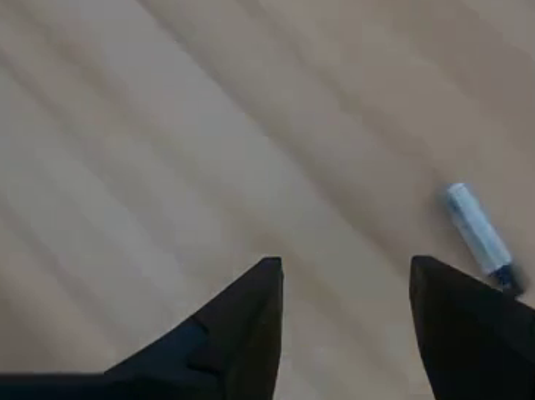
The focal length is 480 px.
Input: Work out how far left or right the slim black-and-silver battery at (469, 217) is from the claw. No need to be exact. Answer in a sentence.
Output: Taken left-right from the claw, the slim black-and-silver battery at (469, 217) is located 0.05 m right.
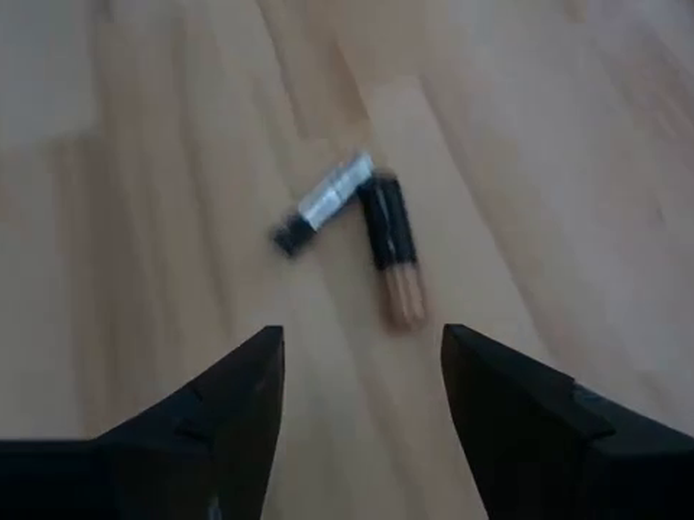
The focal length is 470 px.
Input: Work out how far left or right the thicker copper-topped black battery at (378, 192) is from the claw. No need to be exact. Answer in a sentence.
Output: Taken left-right from the claw, the thicker copper-topped black battery at (378, 192) is located 0.01 m right.
